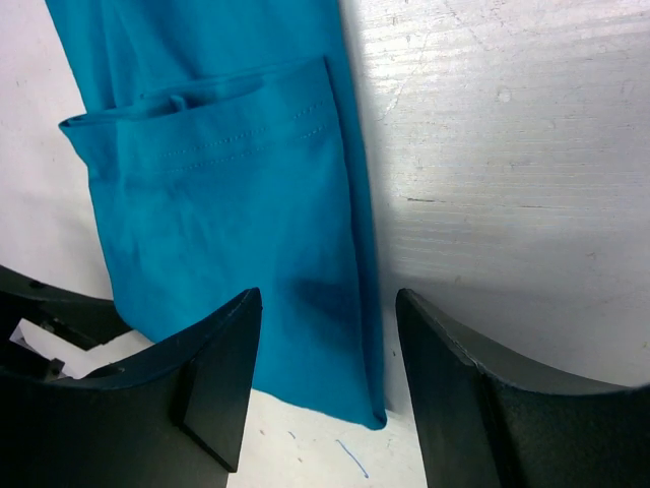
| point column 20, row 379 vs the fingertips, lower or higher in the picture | lower |
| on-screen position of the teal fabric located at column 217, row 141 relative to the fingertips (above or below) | above |
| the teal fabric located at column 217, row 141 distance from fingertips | 3.1in |
